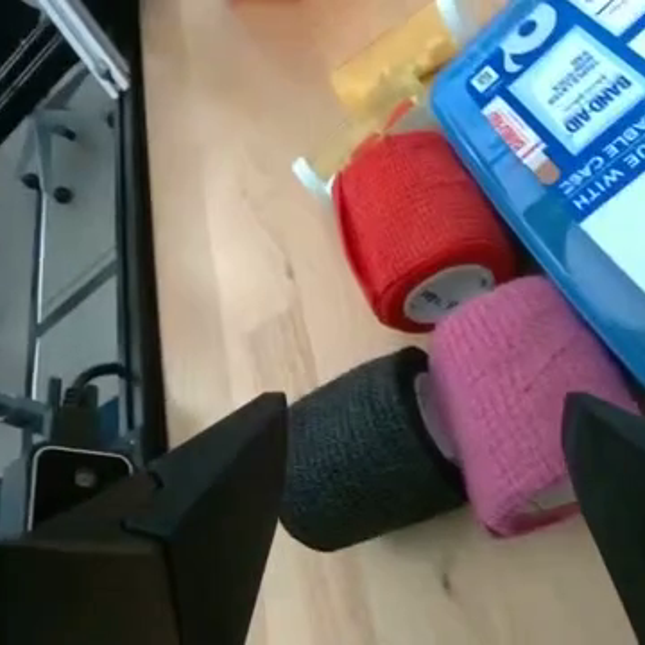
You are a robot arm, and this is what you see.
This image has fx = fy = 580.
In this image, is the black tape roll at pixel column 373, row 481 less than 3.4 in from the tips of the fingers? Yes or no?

yes

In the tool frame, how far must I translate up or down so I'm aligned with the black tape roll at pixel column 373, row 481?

down 1.6 in

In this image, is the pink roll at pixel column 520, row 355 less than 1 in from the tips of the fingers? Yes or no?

no

